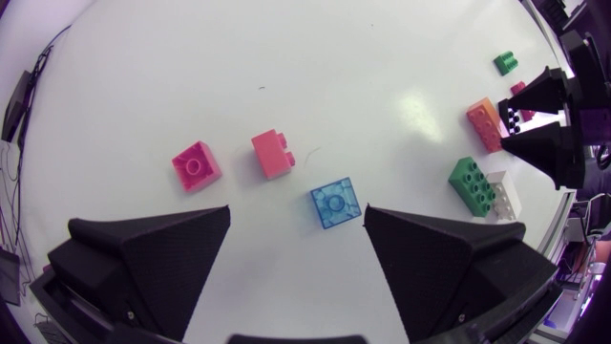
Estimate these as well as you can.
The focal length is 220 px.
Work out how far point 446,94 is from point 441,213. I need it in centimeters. 13.3 centimeters
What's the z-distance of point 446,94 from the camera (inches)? 7.8 inches
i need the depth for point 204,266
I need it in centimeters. 8.1 centimeters
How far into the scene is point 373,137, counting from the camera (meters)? 0.189 meters
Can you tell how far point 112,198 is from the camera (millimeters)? 177 millimeters
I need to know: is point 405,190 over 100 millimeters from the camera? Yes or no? yes
